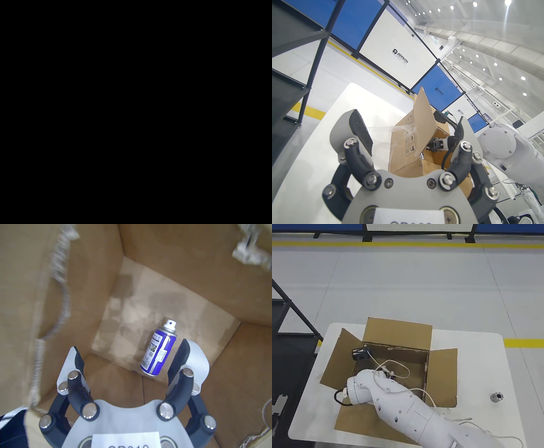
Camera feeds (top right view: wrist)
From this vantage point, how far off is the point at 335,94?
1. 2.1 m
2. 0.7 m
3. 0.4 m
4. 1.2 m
4

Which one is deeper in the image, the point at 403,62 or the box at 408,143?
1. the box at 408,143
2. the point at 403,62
2

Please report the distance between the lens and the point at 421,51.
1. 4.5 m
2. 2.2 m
2

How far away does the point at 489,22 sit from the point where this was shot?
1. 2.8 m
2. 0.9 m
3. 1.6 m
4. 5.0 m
4

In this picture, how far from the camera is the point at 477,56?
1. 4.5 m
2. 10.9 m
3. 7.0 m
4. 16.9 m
3

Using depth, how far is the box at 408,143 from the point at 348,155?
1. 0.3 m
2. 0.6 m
1

